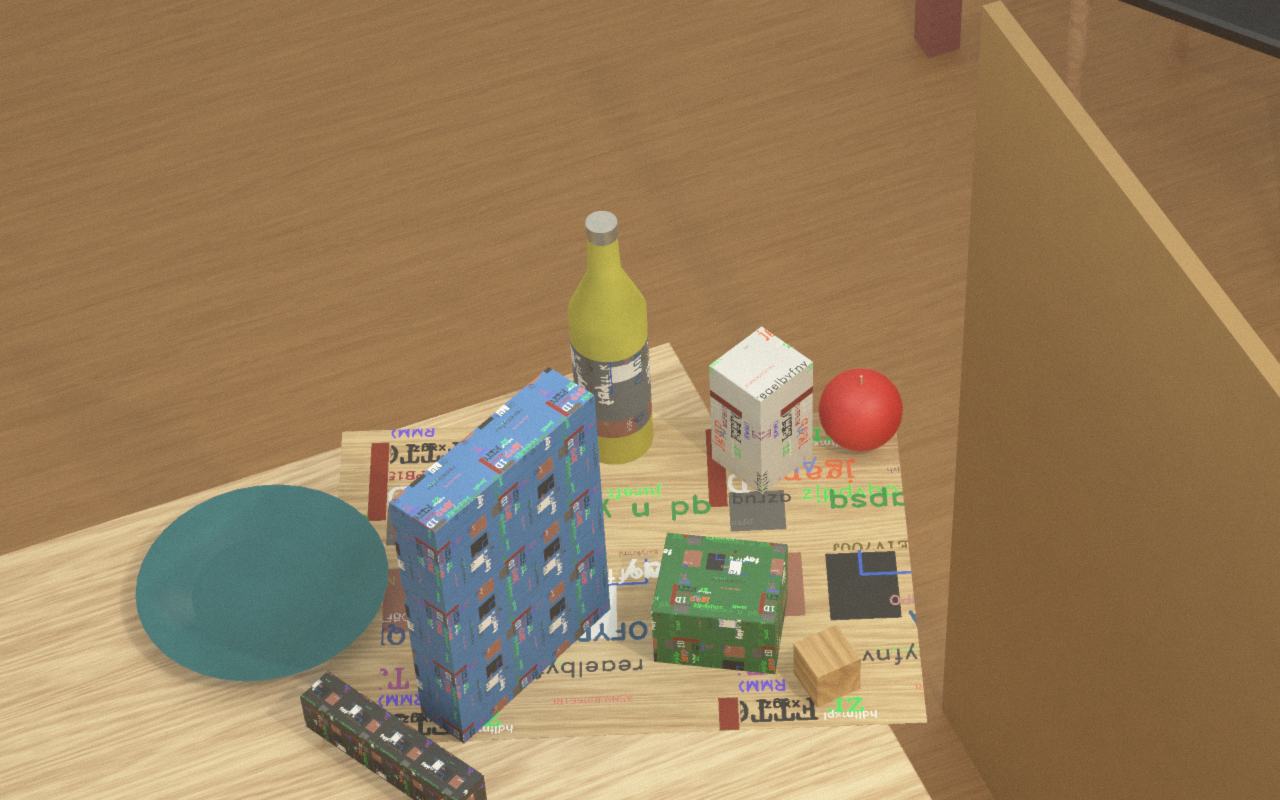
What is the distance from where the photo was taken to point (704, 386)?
13.804 ft

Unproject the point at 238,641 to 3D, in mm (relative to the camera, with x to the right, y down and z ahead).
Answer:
(-384, 231, 2854)

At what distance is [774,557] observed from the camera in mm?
2804

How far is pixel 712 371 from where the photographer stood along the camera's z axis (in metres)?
2.894

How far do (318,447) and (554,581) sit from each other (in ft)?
4.781

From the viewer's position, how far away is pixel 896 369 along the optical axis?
4.215 metres

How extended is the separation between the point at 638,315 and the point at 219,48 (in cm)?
205.1

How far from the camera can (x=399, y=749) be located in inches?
106.59

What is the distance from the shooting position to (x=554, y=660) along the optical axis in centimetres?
282.7

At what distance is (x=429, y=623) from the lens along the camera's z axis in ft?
8.726

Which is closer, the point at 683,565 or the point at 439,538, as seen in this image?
the point at 439,538

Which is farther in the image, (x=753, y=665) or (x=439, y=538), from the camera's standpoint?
(x=753, y=665)

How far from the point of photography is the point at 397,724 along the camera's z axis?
2.727 metres

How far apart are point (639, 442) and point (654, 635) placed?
0.261m

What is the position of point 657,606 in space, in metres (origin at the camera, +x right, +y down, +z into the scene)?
(0.016, 0.192, 2.770)

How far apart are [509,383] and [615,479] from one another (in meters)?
1.261

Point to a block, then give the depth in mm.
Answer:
[827, 666], 2754 mm

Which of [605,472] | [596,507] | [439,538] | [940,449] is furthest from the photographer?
[940,449]
